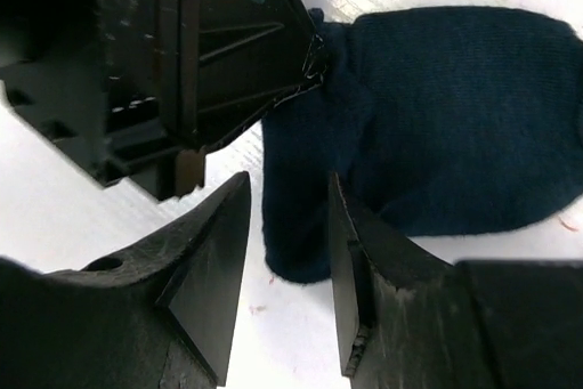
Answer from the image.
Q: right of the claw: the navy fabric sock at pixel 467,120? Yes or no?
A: yes
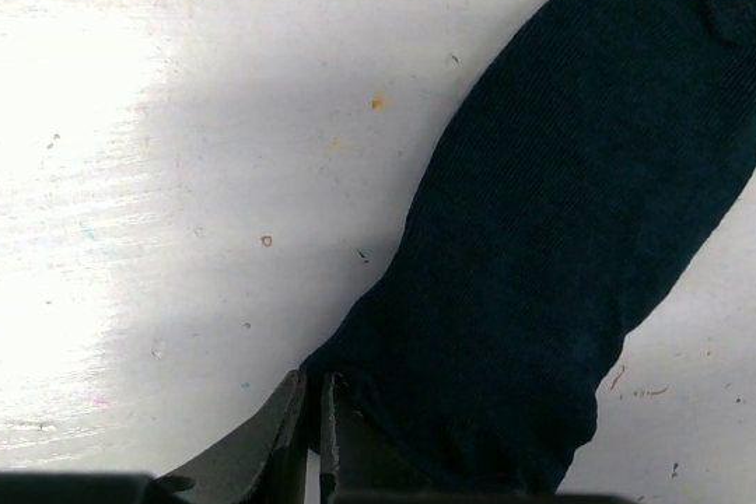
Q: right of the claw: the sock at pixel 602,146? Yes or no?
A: yes
